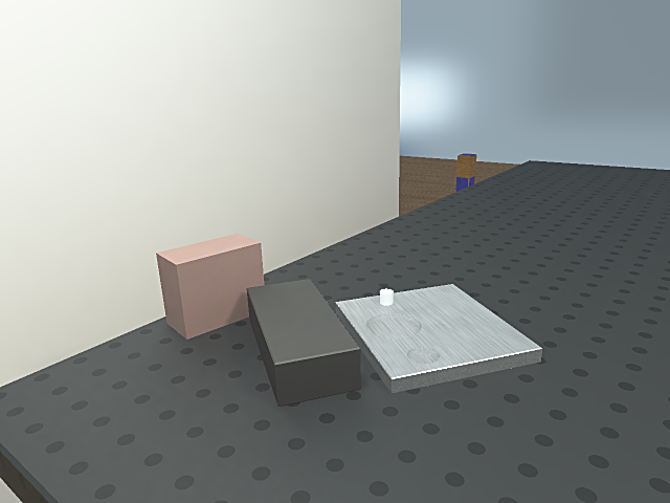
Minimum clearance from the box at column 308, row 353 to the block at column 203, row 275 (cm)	0.7
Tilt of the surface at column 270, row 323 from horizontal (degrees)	0
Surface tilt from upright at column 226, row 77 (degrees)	0
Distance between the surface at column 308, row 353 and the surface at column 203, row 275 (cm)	11.6
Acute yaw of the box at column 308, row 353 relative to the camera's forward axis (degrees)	17
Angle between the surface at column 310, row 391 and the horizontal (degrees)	90
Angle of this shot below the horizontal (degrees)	19
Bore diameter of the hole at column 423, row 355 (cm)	2.0
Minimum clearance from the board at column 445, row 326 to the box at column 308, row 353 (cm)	1.5
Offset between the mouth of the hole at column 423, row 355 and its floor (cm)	0.5
